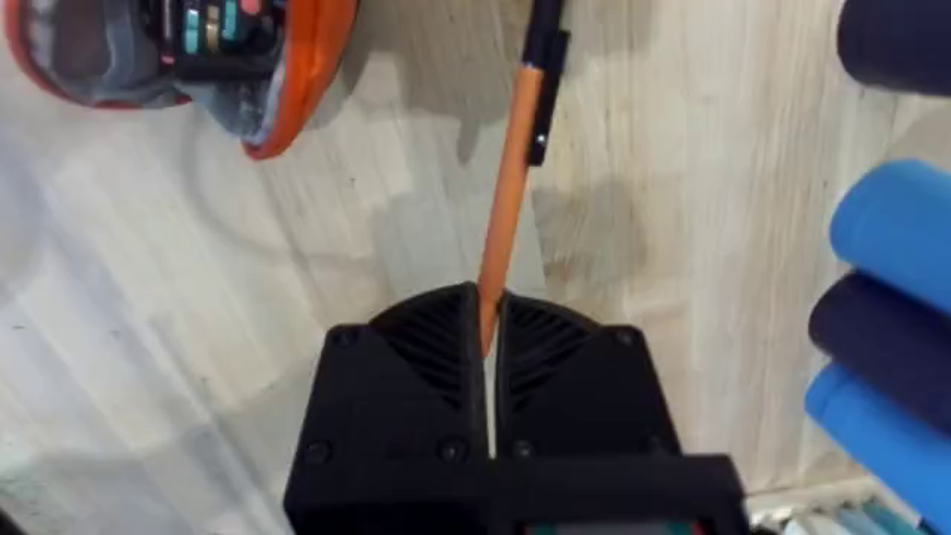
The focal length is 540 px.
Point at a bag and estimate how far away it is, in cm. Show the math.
Position in the image: (83, 46)
Endpoints: (33, 80), (330, 80)
Span in pixels = 330 − 33 = 297 px
Actual span ≈ 9.4 cm
Distance from the camera = focal length × actual span ÷ span in pixels = 540 × 9.4 ÷ 297 = 17.1 cm
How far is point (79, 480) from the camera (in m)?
0.351
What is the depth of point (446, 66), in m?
0.264
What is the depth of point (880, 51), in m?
0.266
